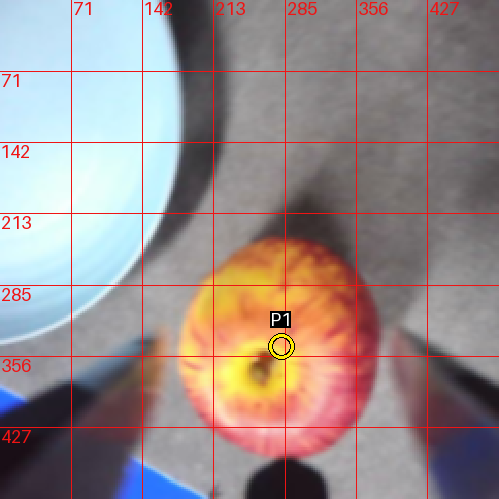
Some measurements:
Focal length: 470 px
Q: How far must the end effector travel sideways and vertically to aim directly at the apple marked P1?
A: right 0.001 meters, down 0.003 meters
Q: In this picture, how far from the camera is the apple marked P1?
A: 0.135 meters
